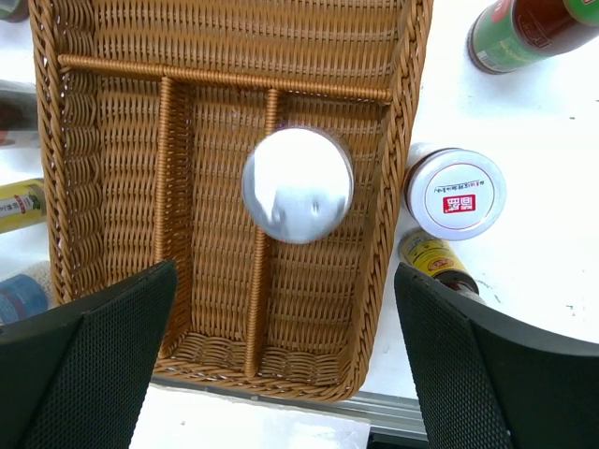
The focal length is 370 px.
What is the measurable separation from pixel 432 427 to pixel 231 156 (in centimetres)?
28.6

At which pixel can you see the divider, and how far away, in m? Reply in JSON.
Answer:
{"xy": [257, 299], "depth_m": 0.317}

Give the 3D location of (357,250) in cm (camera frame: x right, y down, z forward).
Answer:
(5.4, 1.9, 34.8)

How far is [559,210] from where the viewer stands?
325 mm

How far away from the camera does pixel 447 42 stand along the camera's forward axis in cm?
30.1

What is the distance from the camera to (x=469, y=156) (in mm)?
234

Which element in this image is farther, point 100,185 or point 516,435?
point 100,185

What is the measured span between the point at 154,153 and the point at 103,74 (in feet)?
0.256

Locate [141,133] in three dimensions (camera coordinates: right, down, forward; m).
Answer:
(-0.149, -0.092, 0.345)

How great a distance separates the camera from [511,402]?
2.67 inches

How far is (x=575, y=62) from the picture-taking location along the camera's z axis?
0.294 metres

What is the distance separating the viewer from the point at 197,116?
0.335 meters

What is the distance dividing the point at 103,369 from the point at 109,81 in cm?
31.7

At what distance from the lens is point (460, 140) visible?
1.048 ft

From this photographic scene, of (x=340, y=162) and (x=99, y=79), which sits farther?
(x=99, y=79)

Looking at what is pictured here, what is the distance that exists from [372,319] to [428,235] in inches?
3.47

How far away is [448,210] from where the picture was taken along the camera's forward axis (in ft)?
0.800

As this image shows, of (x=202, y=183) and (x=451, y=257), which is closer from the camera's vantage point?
(x=451, y=257)
